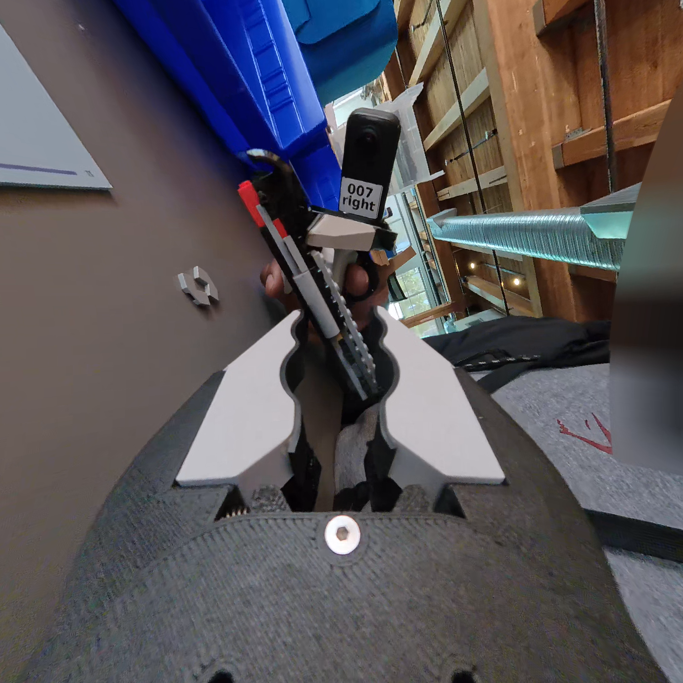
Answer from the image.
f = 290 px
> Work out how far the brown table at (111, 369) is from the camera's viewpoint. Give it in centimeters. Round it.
10
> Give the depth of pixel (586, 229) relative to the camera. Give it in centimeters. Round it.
217
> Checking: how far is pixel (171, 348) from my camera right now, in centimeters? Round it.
13
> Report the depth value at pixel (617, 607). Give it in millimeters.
45
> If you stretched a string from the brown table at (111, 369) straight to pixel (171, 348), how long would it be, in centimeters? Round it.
3
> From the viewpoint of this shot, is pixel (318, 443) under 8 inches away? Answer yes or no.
No
